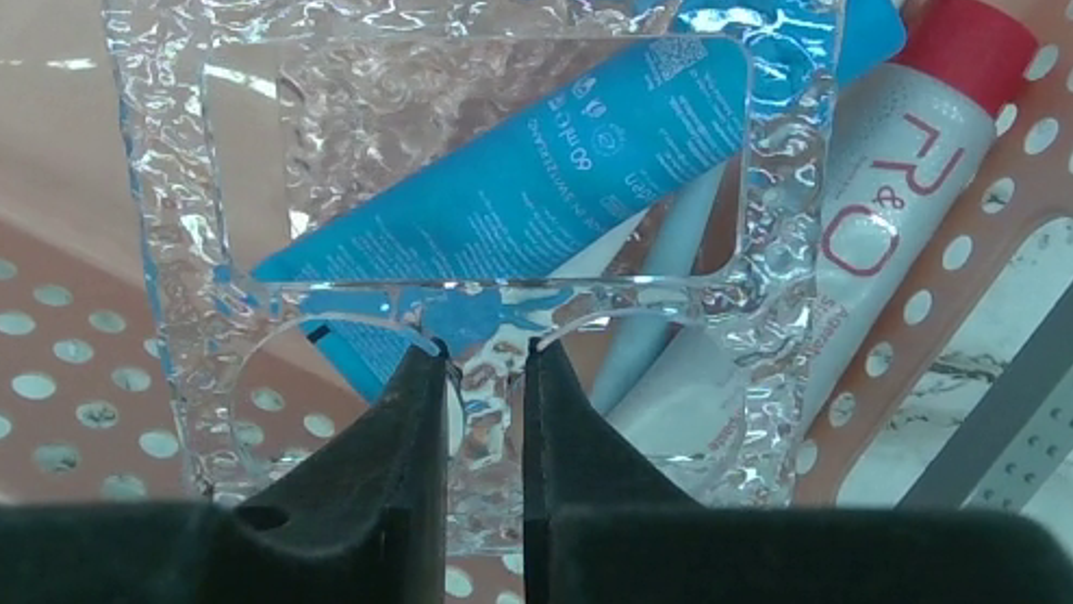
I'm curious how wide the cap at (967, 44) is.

About 18 mm.

